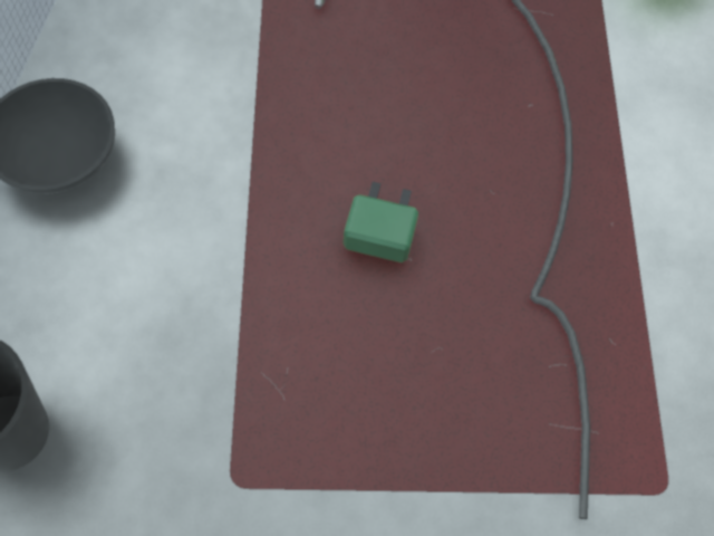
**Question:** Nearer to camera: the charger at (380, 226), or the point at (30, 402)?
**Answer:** point at (30, 402)

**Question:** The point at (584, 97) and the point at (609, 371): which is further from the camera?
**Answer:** point at (584, 97)

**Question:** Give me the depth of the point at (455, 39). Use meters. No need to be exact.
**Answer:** 0.68

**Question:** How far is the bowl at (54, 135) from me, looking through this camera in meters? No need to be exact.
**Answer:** 0.63

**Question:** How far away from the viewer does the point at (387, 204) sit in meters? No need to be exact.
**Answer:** 0.59

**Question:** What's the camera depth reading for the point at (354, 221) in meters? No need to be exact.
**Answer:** 0.58

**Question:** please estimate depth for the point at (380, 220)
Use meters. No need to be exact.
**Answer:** 0.59

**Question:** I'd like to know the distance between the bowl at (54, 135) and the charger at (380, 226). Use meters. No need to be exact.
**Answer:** 0.25

